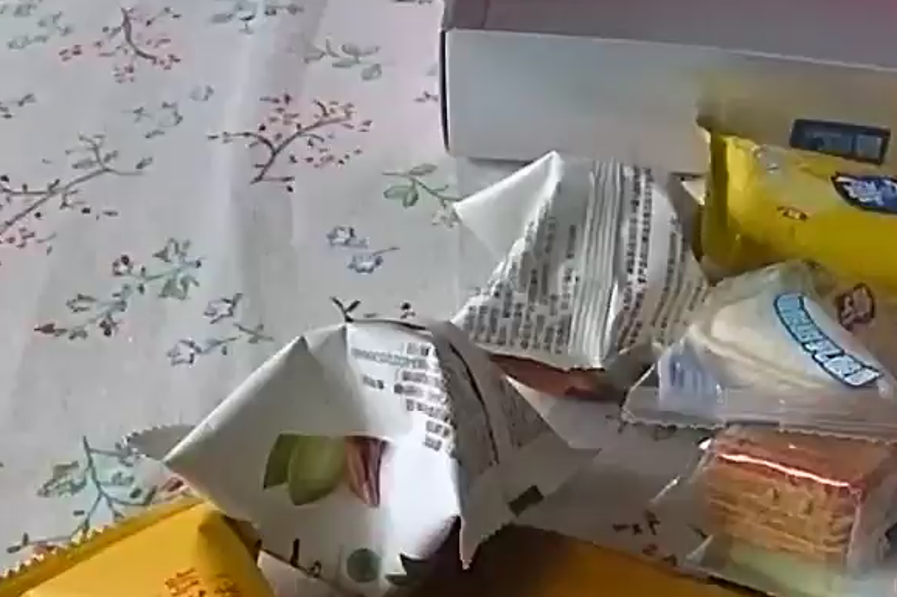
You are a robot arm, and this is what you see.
1. If the yellow cracker pack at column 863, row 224 had to be moved to sit on the centre marker, should it go right or left?
left
2. Suppose the picture is rotated 270 degrees clockwise. Is the yellow cracker pack then in the top or bottom half?
top
